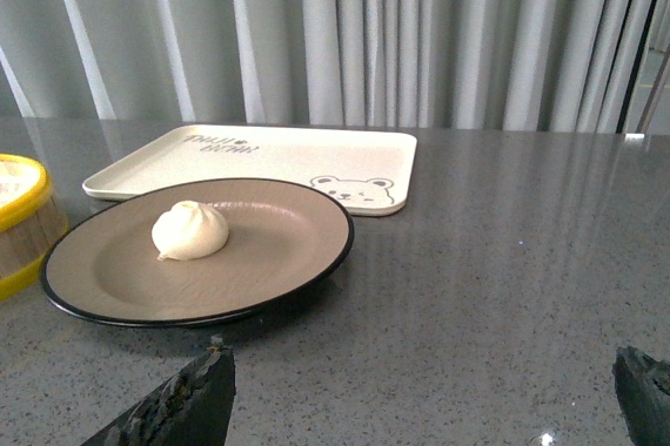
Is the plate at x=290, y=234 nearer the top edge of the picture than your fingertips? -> yes
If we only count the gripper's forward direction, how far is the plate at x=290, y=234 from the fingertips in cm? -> 28.3 centimetres
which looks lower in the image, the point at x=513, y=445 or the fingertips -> the point at x=513, y=445
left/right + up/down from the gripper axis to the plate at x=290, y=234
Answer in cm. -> left 8.3 centimetres; down 11.8 centimetres
